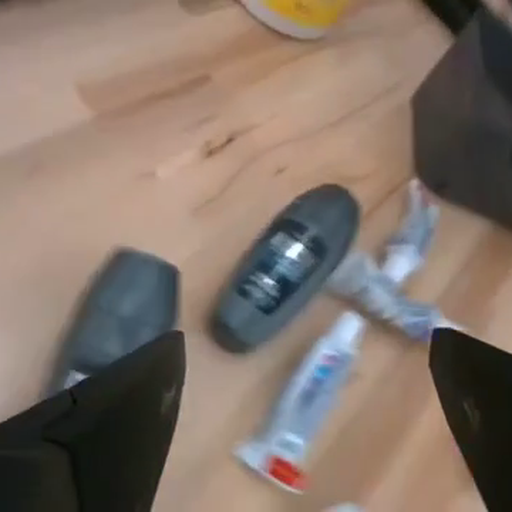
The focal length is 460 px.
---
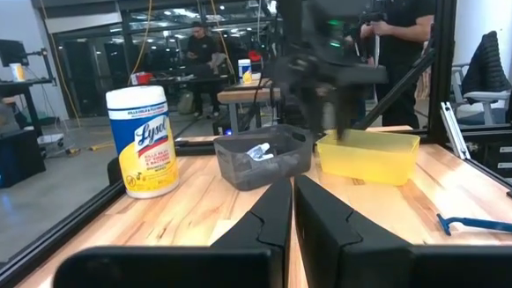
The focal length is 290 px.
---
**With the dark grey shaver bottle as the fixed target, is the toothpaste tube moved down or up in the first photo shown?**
Up

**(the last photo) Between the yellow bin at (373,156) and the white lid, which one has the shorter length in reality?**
The white lid

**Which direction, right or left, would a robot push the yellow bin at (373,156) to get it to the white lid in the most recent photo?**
Left

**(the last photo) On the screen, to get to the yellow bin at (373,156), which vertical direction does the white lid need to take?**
Down

